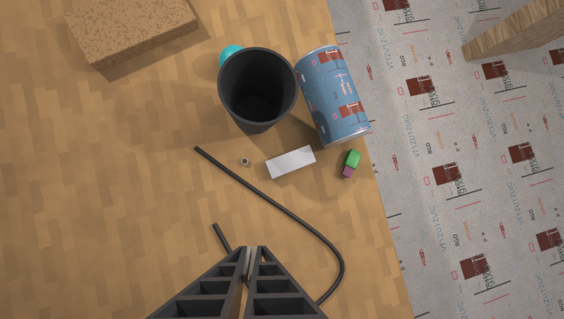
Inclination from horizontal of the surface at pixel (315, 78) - 41 degrees
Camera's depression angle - 79 degrees
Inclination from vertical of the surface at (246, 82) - 7 degrees
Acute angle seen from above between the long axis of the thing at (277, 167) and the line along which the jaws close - 20 degrees
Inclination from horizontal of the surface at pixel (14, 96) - 0 degrees
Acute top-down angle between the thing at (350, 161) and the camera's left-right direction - 65 degrees
